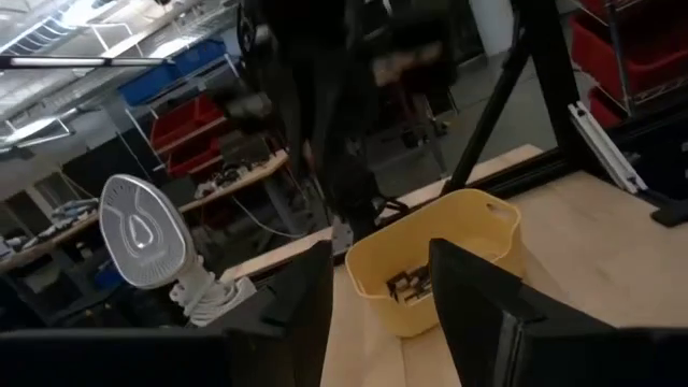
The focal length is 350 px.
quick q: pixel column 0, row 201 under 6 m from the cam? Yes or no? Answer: yes
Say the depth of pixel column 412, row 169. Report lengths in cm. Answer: about 315.4 cm
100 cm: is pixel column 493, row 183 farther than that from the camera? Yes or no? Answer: no
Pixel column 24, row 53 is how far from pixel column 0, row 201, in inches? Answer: about 63.8 in
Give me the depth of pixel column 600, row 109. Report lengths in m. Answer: about 1.473 m
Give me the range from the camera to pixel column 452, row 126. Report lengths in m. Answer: about 3.827 m
